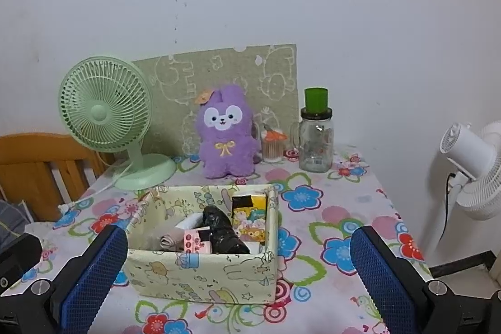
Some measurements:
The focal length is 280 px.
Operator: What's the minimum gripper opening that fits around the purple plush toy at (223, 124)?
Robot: 12.5 centimetres
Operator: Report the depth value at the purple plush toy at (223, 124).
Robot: 63.7 centimetres
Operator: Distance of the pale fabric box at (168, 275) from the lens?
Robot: 30.3 centimetres
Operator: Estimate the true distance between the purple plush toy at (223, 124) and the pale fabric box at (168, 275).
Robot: 39.7 centimetres
